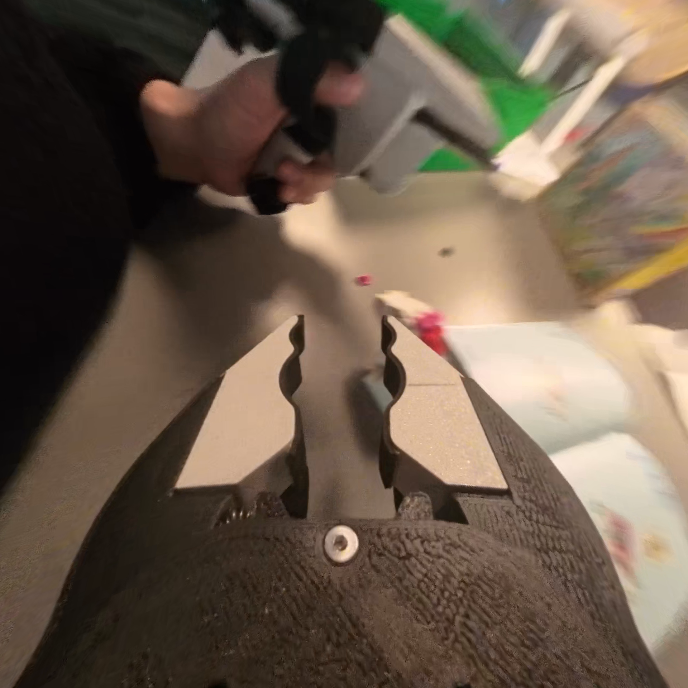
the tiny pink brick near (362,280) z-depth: 24.6 centimeters
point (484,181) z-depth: 42.8 centimeters
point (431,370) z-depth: 9.6 centimeters
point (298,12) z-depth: 12.7 centimeters
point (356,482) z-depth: 17.4 centimeters
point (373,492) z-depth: 17.5 centimeters
